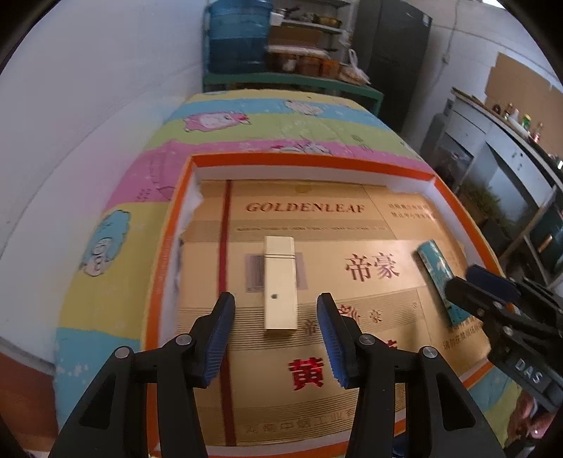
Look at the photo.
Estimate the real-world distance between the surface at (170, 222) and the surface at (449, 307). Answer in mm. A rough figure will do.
226 mm
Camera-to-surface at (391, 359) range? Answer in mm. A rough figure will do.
63 mm
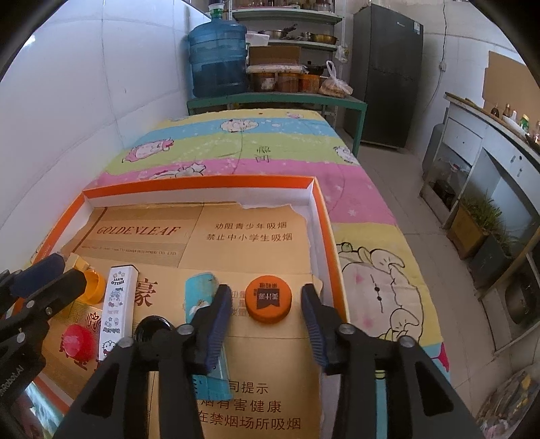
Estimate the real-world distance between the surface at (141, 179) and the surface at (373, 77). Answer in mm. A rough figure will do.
1914 mm
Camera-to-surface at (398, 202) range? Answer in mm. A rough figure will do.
1078 mm
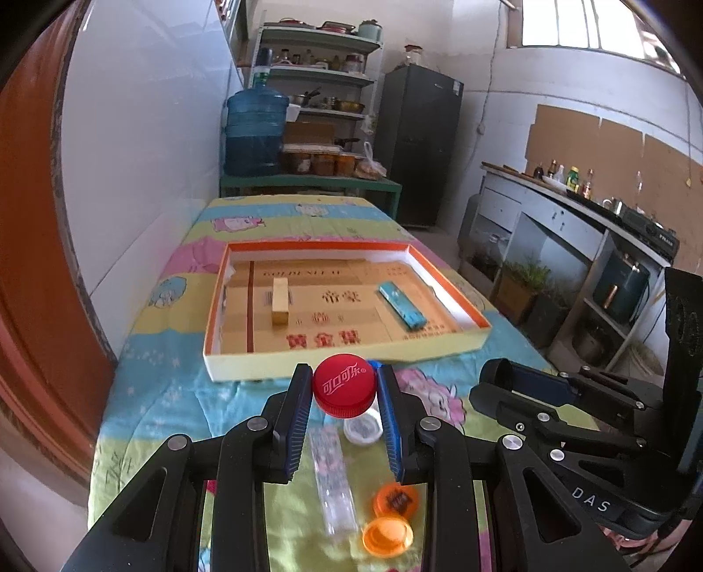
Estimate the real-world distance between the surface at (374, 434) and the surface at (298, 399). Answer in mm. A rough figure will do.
121 mm
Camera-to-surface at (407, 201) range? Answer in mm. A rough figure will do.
2183 mm
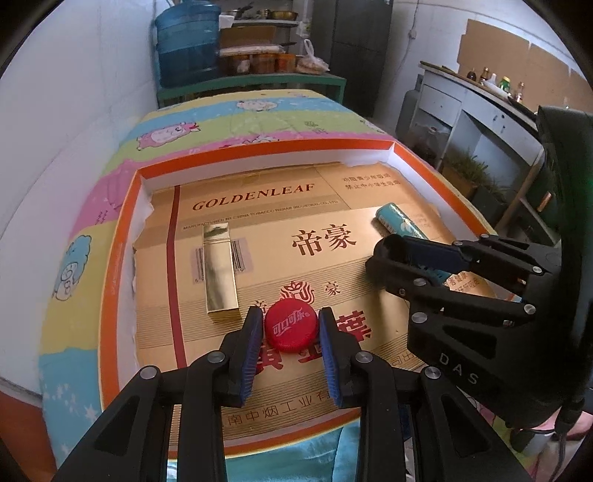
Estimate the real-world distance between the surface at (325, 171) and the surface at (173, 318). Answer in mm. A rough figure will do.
202 mm
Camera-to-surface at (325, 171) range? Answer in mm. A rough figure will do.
234 mm
